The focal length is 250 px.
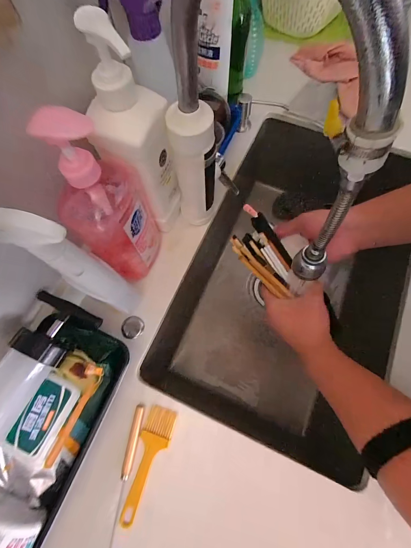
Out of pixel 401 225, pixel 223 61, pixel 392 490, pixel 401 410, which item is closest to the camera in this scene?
pixel 392 490

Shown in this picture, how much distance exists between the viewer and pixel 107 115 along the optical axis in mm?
275

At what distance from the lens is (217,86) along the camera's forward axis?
0.481 meters

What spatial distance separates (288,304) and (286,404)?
0.264 metres

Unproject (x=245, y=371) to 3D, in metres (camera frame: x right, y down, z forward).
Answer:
(0.093, 0.228, 0.595)

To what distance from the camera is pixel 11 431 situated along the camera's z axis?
0.315 m

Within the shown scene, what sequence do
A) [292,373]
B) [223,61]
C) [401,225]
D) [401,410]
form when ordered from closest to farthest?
[401,410], [401,225], [223,61], [292,373]

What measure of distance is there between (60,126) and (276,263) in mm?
304

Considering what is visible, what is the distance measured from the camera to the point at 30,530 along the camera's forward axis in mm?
280

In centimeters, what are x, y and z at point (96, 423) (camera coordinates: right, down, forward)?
(-14.8, 20.3, 34.4)

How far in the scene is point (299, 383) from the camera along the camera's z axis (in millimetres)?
568

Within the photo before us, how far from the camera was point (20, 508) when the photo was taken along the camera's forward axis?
29.8 centimetres

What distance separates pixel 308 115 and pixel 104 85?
0.456 meters

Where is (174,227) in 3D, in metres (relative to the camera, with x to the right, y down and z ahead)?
(-0.057, -0.085, 0.467)

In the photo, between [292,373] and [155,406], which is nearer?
[155,406]

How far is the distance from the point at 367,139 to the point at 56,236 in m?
0.241

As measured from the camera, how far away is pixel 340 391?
329 mm

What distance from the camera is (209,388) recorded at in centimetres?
56.6

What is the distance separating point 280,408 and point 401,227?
1.329 feet

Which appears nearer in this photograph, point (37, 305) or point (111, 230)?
point (111, 230)

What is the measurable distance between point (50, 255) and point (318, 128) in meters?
0.591

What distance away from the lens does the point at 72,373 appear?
345mm

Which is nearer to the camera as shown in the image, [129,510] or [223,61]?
[129,510]
